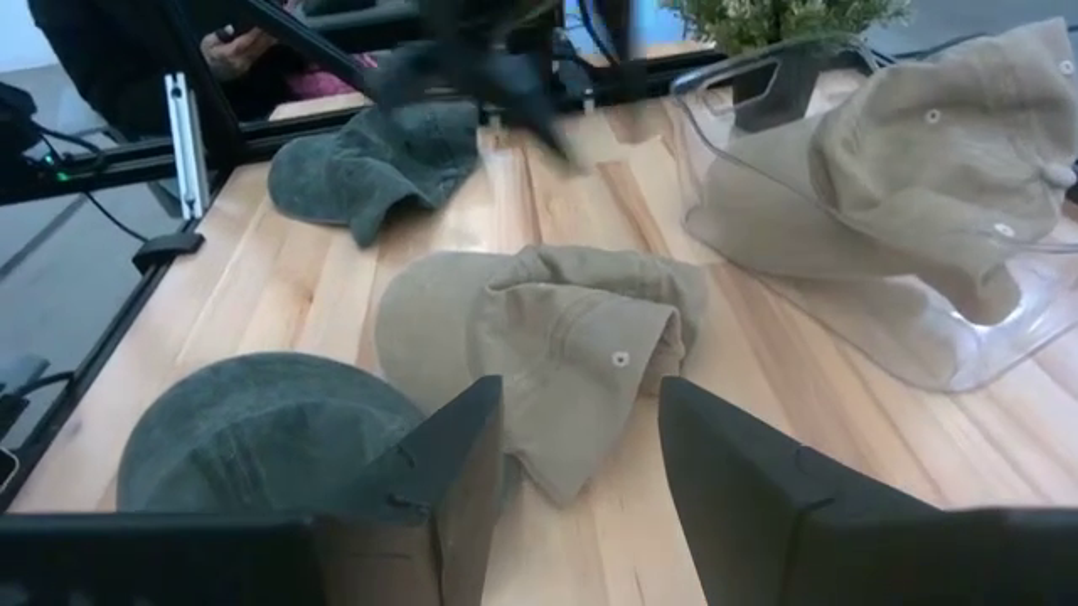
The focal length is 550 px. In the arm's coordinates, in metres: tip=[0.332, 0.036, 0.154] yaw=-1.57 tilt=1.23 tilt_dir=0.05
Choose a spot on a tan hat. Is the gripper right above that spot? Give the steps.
Tan hat: at (570, 318)
Going straight down, the gripper lands: below the picture
Gap right in the picture ≈ -0.007 m
Gap up in the picture ≈ 0.140 m
Picture right, in the arm's axes = (cos(yaw), sin(yaw)) = (cos(-1.57), sin(-1.57)) = (0.001, -1.000)
Picture up, in the arm's axes = (-sin(yaw), cos(yaw)) = (1.000, 0.001)
Move = gap right × picture right + gap up × picture up = -0.007 × (0.001, -1.000) + 0.140 × (1.000, 0.001) = (0.140, 0.007) m
New position = tip + move = (0.332, 0.036) + (0.140, 0.007) = (0.472, 0.043) m
Length of the move = √(0.140² + 0.007²) = 0.140 m
Lined up (within 0.02 m)? 0.140 ≥ 0.02, so no
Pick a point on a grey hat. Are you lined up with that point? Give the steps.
Grey hat: at (398, 159)
Going straight down, the gripper lands: below the picture
Gap right in the picture ≈ -0.153 m
Gap up in the picture ≈ 0.395 m
Picture right, in the arm's axes = (cos(yaw), sin(yaw)) = (cos(-1.57), sin(-1.57)) = (0.001, -1.000)
Picture up, in the arm's axes = (-sin(yaw), cos(yaw)) = (1.000, 0.001)
Move = gap right × picture right + gap up × picture up = -0.153 × (0.001, -1.000) + 0.395 × (1.000, 0.001) = (0.395, 0.153) m
New position = tip + move = (0.332, 0.036) + (0.395, 0.153) = (0.727, 0.189) m
Length of the move = √(0.395² + 0.153²) = 0.424 m
Lined up (within 0.02 m)? 0.424 ≥ 0.02, so no
